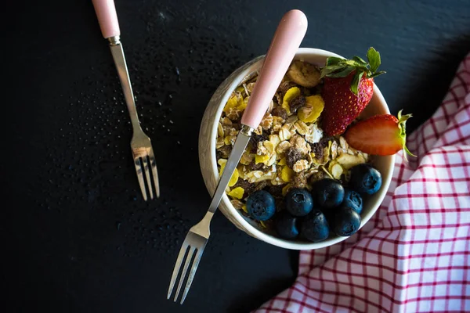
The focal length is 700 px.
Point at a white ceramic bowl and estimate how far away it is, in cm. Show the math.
Position in the image: (211, 159)
Edge pixels: (205, 113), (377, 206)
Apparent size = √((377 − 205)² + (206 − 113)²) = 196 px
Actual size ≈ 10.3 cm
Depth = focal length × actual size ÷ apparent size = 700 × 10.3 ÷ 196 = 36.8 cm
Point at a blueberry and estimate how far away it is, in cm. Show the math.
Position in the image: (365, 179)
Edge pixels: (351, 170), (379, 188)
Apparent size = √((379 − 351)² + (188 − 170)²) = 33 px
Actual size ≈ 1.8 cm
Depth = focal length × actual size ÷ apparent size = 700 × 1.8 ÷ 33 = 38.2 cm
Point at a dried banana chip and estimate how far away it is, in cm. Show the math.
Position in the image: (304, 73)
Edge pixels: (289, 68), (319, 80)
Apparent size = √((319 − 289)² + (80 − 68)²) = 32 px
Actual size ≈ 1.7 cm
Depth = focal length × actual size ÷ apparent size = 700 × 1.7 ÷ 32 = 37.2 cm
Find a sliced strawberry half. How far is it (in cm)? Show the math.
Position in the image: (380, 134)
Edge pixels: (345, 138), (406, 132)
Apparent size = √((406 − 345)² + (138 − 132)²) = 61 px
Actual size ≈ 3.2 cm
Depth = focal length × actual size ÷ apparent size = 700 × 3.2 ÷ 61 = 36.7 cm
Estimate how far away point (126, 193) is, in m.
0.41
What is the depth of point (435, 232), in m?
0.41
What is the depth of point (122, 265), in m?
0.41
